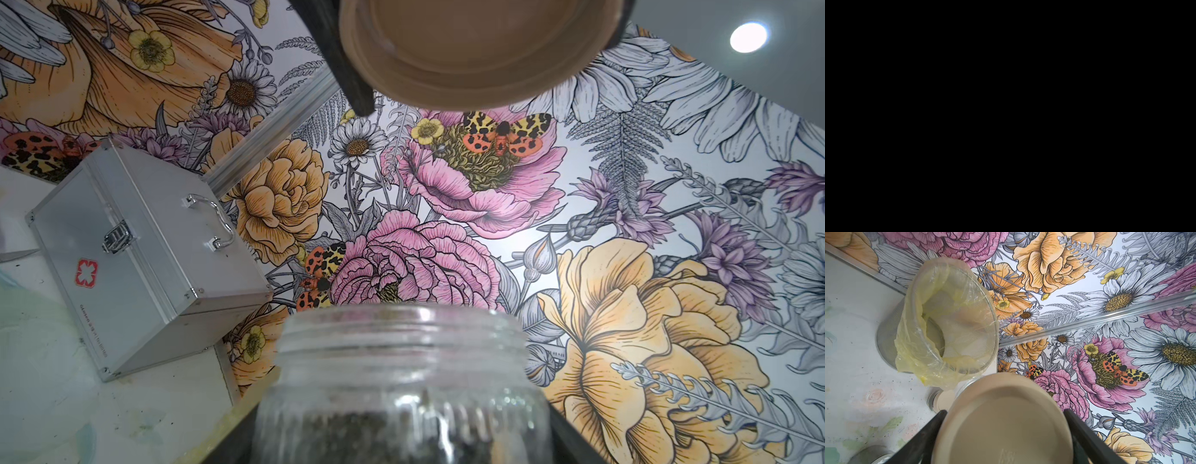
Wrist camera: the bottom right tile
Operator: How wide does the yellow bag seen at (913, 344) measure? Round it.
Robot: 0.26 meters.
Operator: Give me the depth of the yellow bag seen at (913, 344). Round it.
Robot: 0.24 meters.
